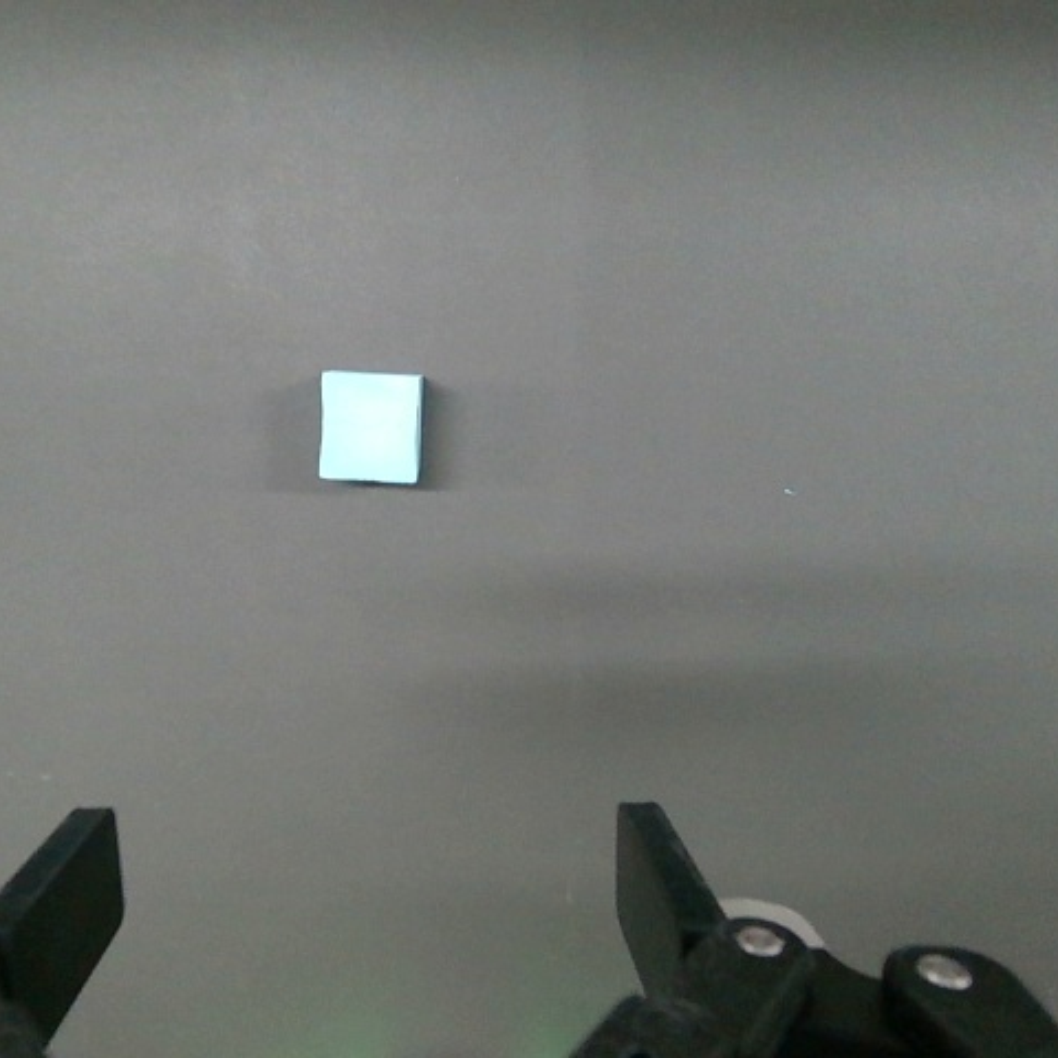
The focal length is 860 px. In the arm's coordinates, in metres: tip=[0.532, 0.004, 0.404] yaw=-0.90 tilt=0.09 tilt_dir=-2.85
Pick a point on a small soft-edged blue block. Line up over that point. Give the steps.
Small soft-edged blue block: pixel (371, 413)
Where the gripper would land: (432, 523)
Offset right in the picture ≈ -0.032 m
Offset up in the picture ≈ 0.075 m
Picture right, in the arm's axes = (cos(yaw), sin(yaw)) = (cos(-0.90), sin(-0.90)) = (0.622, -0.783)
Picture up, in the arm's axes = (-sin(yaw), cos(yaw)) = (0.783, 0.622)
Move = offset right · picture right + offset up · picture up = -0.032 · (0.622, -0.783) + 0.075 · (0.783, 0.622) = (0.039, 0.072) m
Target = tip + move = (0.532, 0.004) + (0.039, 0.072) = (0.571, 0.076) m
Distance to move = √(0.039² + 0.072²) = 0.082 m
Lined up before moving (within 0.02 m)? 0.082 ≥ 0.02, so no
